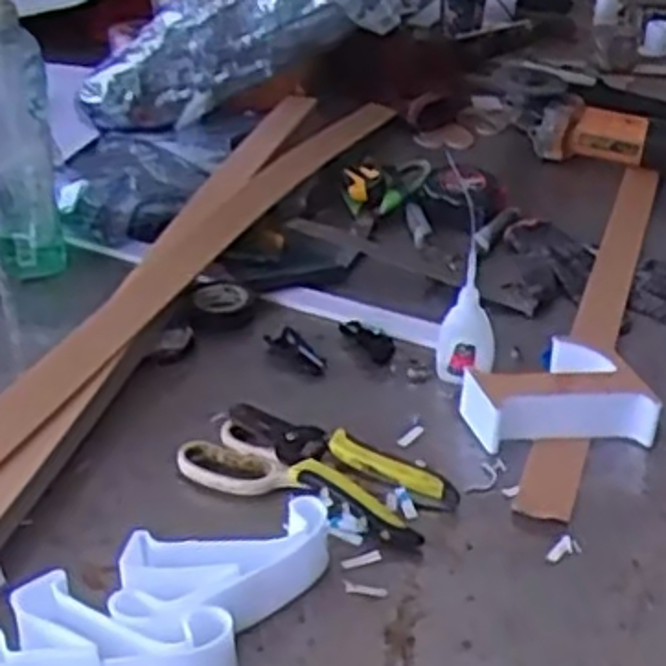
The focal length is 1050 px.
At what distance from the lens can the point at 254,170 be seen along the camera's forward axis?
3.476 feet

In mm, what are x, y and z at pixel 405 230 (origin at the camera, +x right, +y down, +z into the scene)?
(74, -104, 1069)

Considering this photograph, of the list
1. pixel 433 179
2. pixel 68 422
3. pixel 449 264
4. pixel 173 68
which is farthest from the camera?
pixel 173 68

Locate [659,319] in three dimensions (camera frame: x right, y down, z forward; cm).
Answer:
(29.8, -1.2, 94.4)

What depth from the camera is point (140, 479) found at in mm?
736

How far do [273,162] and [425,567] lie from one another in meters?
0.548

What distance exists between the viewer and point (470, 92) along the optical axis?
4.773 feet

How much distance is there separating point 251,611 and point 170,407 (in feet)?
0.738

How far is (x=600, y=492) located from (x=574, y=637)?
13.8 centimetres

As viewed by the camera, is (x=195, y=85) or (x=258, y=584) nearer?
(x=258, y=584)

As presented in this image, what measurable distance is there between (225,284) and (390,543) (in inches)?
13.19

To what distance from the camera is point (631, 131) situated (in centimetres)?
121.5

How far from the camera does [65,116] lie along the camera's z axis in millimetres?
1245

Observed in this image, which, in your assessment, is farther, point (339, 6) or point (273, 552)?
point (339, 6)

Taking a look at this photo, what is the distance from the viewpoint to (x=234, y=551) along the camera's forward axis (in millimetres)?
626

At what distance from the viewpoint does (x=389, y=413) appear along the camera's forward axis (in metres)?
0.810

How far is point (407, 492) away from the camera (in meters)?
0.717

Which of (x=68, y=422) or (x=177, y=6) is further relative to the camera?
(x=177, y=6)

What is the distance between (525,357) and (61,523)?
39.4 cm

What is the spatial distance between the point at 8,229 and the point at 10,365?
0.141 m

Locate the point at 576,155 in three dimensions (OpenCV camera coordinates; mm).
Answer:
(293, -214, 1243)

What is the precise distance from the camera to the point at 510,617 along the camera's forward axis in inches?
24.94

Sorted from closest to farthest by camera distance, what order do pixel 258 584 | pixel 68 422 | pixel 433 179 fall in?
pixel 258 584
pixel 68 422
pixel 433 179
